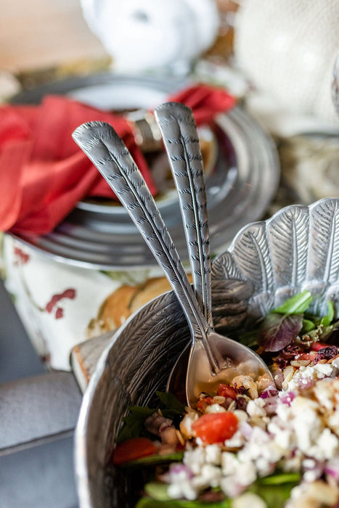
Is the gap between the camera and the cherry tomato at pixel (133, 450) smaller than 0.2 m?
Nope.

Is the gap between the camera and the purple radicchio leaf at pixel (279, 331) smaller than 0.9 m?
Yep.

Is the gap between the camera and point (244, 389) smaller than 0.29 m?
Nope.

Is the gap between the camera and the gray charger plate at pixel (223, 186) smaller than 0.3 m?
Nope.

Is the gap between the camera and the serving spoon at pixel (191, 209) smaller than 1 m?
Yep.

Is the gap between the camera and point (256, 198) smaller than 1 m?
Yep.

